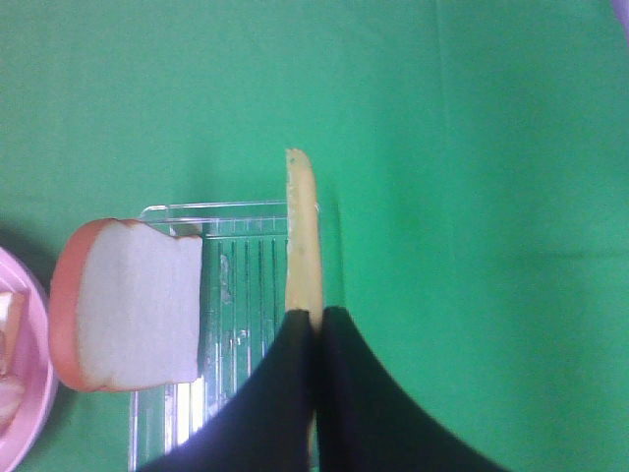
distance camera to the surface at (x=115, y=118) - 16.6 inches
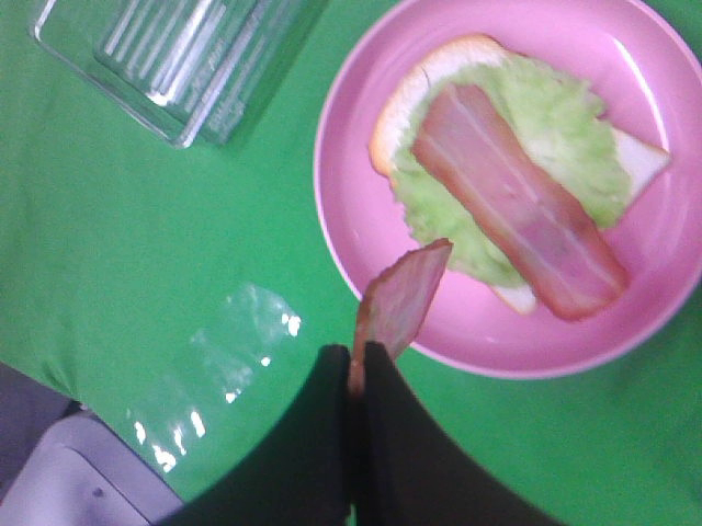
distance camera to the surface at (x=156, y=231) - 14.7 inches
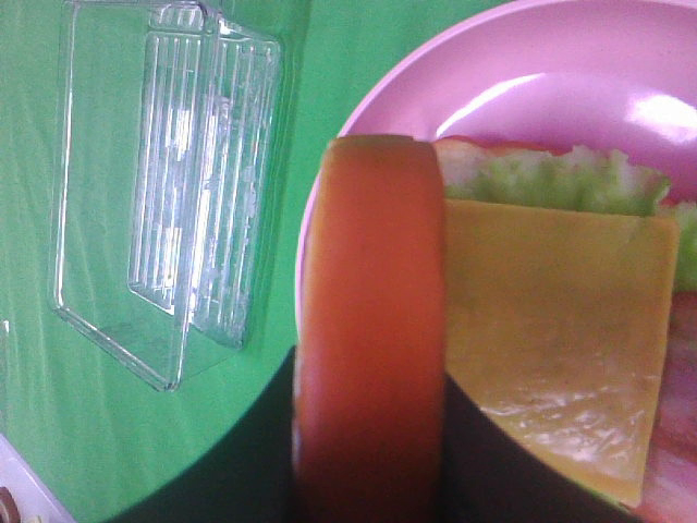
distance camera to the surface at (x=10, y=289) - 19.0 inches
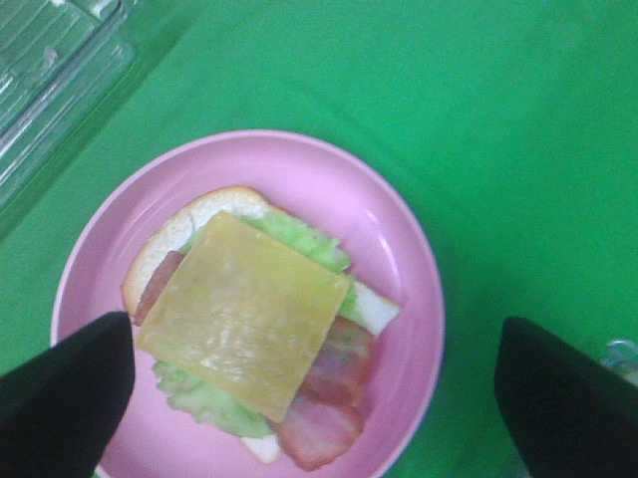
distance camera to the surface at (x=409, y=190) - 12.7 inches
